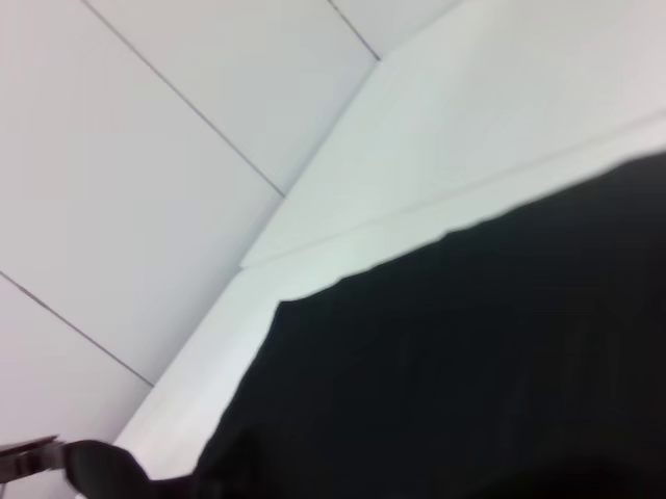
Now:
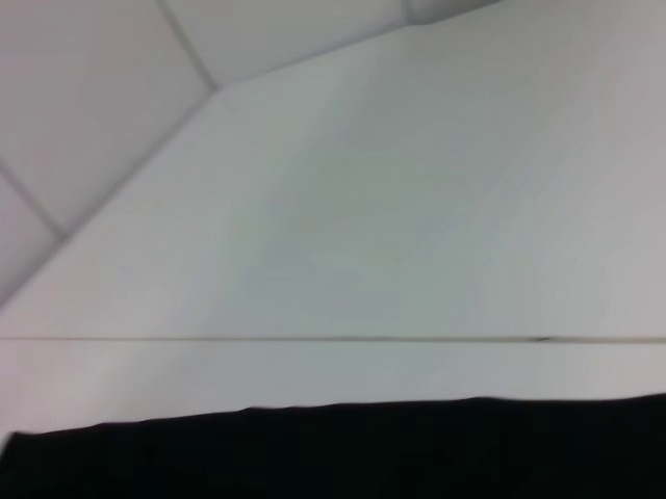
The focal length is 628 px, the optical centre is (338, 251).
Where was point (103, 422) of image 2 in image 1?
[344, 278]
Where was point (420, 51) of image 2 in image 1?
out of view
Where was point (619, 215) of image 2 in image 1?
out of view
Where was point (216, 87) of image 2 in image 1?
[379, 57]
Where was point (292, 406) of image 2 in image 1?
[480, 222]
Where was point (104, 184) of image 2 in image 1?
[306, 151]
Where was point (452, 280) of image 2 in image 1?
[599, 105]
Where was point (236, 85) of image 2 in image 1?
[398, 49]
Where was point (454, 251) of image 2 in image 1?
[599, 87]
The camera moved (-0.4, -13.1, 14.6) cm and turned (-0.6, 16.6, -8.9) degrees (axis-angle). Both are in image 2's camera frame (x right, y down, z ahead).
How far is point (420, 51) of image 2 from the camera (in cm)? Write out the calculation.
Same point in image 1: out of view, so can't triangulate
Depth by eye ≈ 84.0 cm
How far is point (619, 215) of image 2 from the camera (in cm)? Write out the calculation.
Same point in image 1: out of view, so can't triangulate
Depth by eye ≈ 43.0 cm
